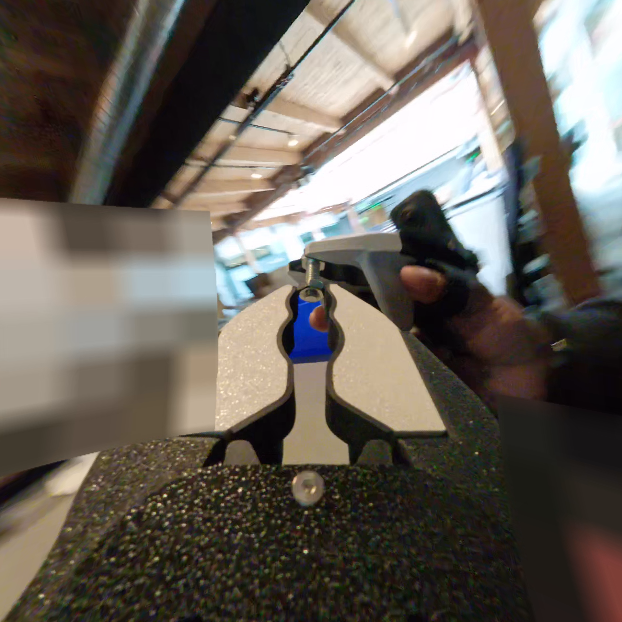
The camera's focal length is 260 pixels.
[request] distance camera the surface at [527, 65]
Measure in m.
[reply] 1.11 metres
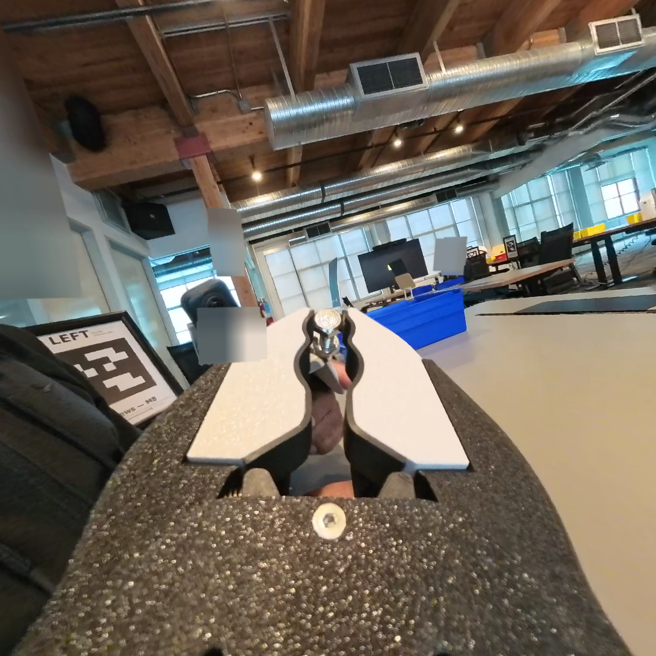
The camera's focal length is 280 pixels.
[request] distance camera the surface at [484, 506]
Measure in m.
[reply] 0.05 metres
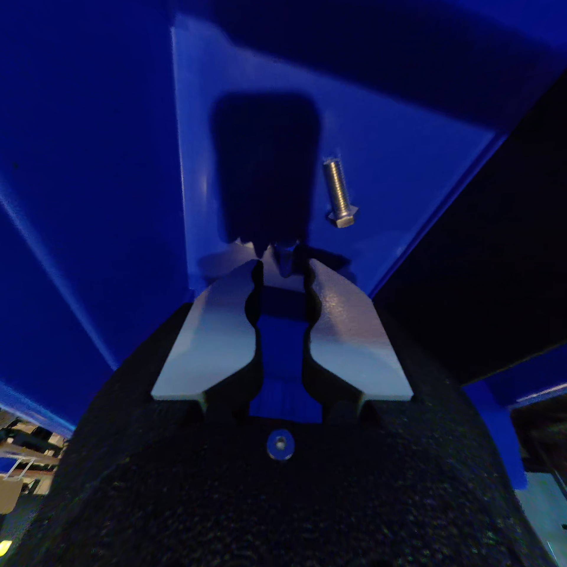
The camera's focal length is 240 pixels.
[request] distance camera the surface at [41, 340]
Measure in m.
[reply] 0.06 metres
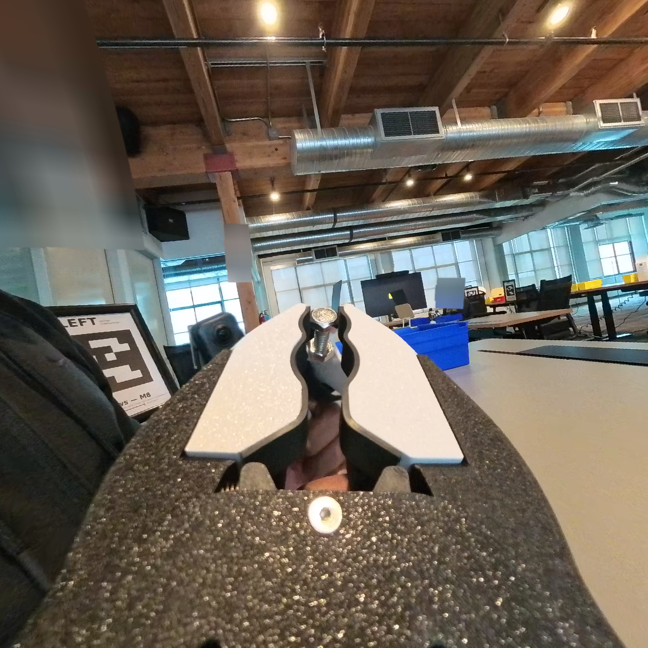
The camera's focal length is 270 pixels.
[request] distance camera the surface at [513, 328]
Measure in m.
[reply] 2.77 metres
